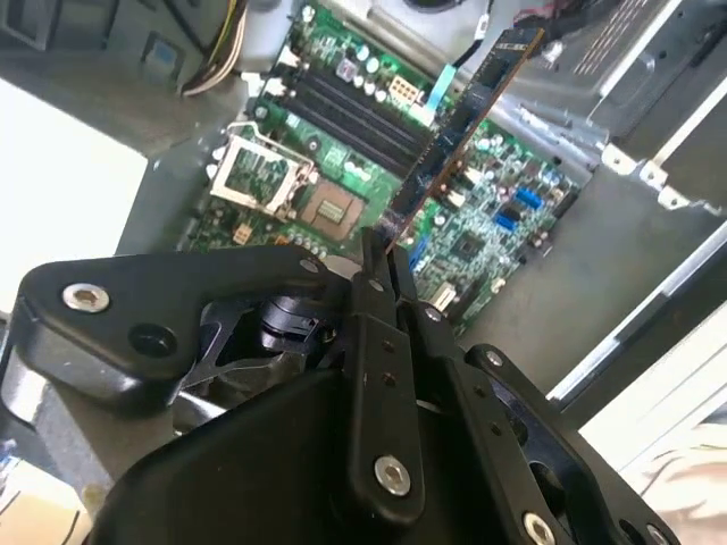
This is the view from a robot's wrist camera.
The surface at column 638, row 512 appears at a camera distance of 83 mm.
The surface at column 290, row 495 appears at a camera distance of 61 mm.
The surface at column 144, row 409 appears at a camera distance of 68 mm.
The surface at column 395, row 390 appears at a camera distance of 81 mm.
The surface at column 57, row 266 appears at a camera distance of 73 mm.
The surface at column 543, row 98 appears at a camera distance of 255 mm.
